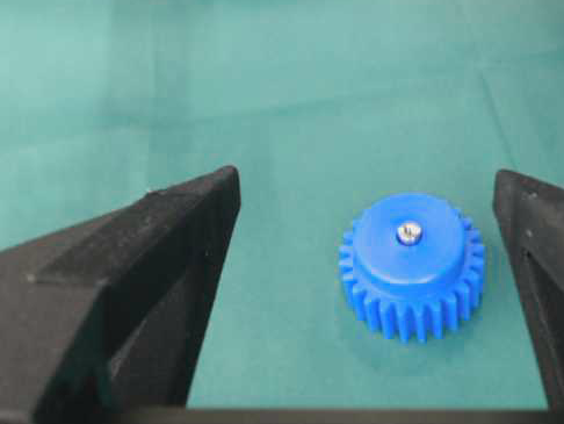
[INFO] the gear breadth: 7.6 centimetres.
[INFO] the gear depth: 38.8 centimetres.
